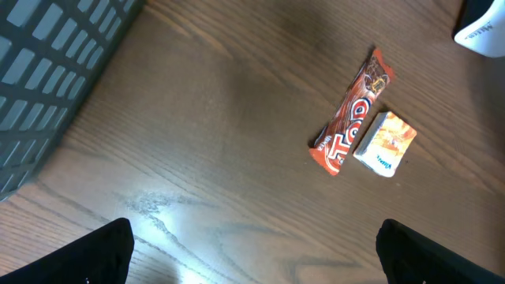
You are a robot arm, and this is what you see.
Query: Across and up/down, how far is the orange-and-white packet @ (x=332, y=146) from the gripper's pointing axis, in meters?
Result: right by 0.101 meters / down by 0.077 meters
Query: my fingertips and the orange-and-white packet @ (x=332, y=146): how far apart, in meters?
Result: 0.257 meters
